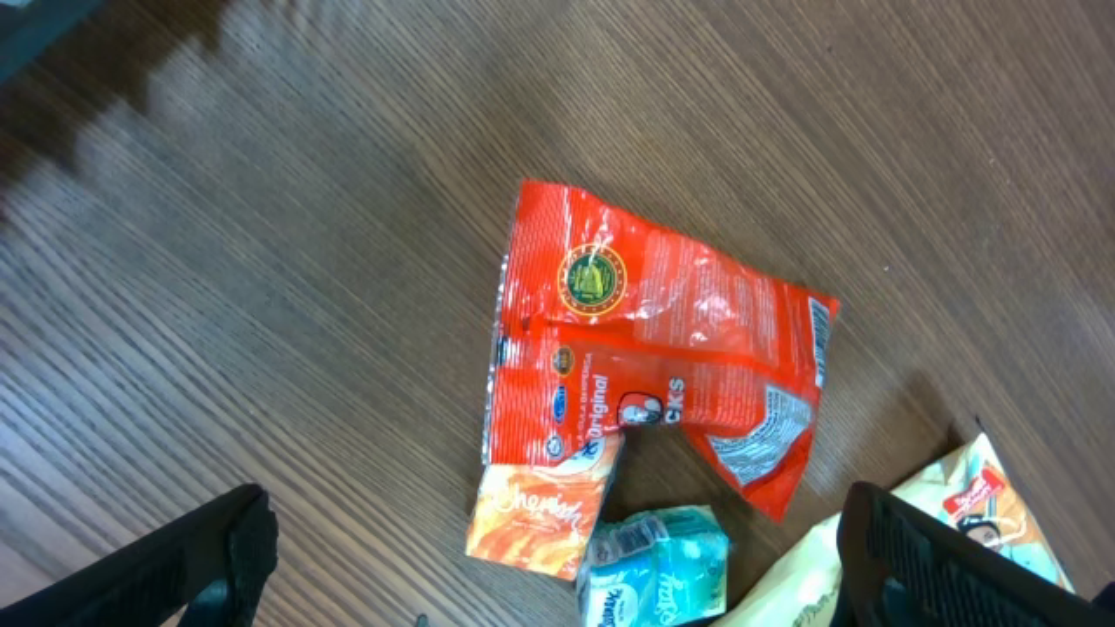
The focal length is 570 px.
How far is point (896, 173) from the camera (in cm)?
27.3
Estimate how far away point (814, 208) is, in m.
0.270
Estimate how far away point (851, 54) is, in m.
0.258
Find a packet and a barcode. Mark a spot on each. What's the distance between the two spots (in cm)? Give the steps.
Packet: pixel (652, 337), depth ~ 22.1 cm
Barcode: pixel (750, 453), depth ~ 22.2 cm
Offset in the image plane ~ 6.0 cm
Depth offset = 22.2 - 22.1 = 0.1 cm
Distance = sqrt(offset in the image plane**2 + depth offset**2) = sqrt(6.0**2 + 0.1**2) = 6.0 cm
